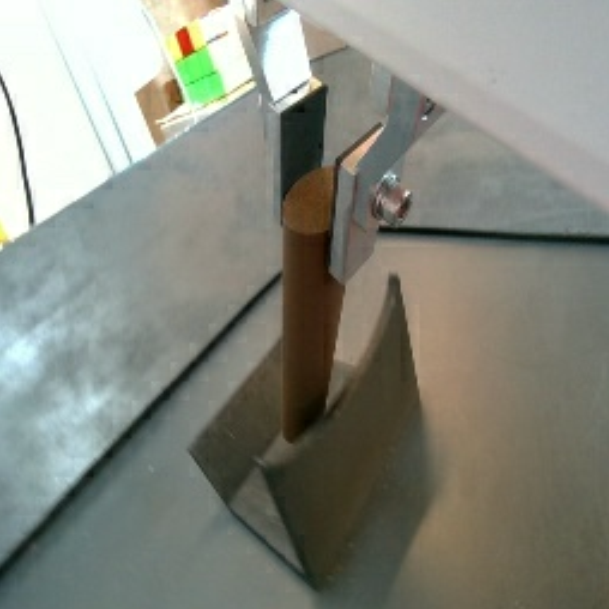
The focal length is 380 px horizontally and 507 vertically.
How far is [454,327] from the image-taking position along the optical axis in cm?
29.8

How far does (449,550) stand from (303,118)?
0.170 m

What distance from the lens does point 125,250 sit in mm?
409

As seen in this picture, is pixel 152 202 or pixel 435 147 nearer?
pixel 435 147

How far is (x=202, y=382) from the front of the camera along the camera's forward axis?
36.9cm

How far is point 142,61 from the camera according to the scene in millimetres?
537

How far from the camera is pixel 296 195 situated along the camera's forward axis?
14.1 cm

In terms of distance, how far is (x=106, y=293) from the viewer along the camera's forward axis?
38.5 cm

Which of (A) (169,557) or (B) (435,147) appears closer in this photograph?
(A) (169,557)

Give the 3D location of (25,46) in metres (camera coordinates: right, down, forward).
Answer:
(-0.337, -0.233, 0.444)

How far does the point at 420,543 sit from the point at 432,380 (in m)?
0.095

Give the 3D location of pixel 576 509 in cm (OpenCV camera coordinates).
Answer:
(13.2, 7.5, 18.3)

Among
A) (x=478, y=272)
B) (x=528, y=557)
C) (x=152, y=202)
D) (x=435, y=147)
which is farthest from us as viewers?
(x=152, y=202)

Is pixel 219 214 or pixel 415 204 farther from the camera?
pixel 219 214

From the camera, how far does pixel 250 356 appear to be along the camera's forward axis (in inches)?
14.59

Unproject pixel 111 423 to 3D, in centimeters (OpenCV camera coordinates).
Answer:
(-17.8, 8.2, 34.0)

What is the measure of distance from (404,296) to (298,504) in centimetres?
20.9

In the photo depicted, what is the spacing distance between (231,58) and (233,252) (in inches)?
36.56

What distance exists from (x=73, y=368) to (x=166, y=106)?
6.864 ft

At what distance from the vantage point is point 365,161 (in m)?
0.107

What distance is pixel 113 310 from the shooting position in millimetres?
379

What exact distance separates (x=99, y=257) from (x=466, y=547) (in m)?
0.390

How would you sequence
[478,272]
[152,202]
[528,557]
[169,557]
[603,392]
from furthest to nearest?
[152,202] → [478,272] → [169,557] → [603,392] → [528,557]
